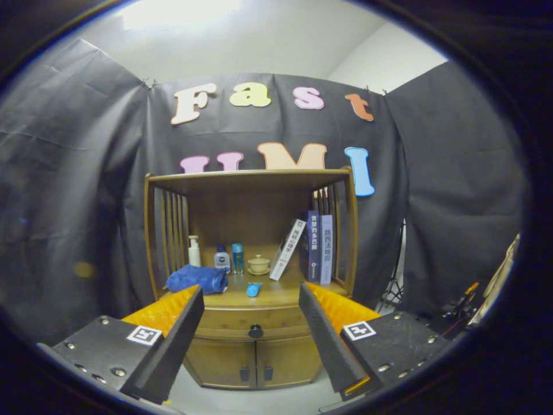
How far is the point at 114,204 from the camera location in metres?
0.628

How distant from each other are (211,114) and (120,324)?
44.73 inches

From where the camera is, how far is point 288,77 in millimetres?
1039

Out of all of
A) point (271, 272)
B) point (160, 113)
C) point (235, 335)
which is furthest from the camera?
point (160, 113)

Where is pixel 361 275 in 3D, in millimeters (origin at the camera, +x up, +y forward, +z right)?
(-422, 912, 486)

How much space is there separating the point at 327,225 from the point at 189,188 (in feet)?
1.508

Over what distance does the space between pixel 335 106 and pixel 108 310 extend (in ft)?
6.012

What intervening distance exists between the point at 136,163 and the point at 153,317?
99.7 cm

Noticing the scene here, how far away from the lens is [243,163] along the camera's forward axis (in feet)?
2.874

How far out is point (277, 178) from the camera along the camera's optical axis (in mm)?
533

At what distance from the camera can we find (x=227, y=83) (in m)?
0.972

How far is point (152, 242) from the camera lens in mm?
406

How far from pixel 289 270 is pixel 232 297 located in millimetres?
314

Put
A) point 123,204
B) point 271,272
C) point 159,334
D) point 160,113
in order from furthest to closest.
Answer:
point 160,113 > point 123,204 > point 271,272 > point 159,334

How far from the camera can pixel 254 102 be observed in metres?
0.965

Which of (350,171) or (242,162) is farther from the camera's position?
(242,162)

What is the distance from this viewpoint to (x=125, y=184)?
0.708m

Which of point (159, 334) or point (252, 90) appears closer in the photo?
point (159, 334)

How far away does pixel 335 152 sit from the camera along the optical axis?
3.169 ft

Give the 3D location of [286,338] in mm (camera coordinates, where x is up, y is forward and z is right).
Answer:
(-390, 382, 42)

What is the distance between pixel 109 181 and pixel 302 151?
95.7 centimetres

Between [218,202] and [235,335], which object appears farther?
[218,202]

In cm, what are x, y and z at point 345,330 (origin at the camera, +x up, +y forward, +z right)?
(-6.7, 6.8, 3.6)
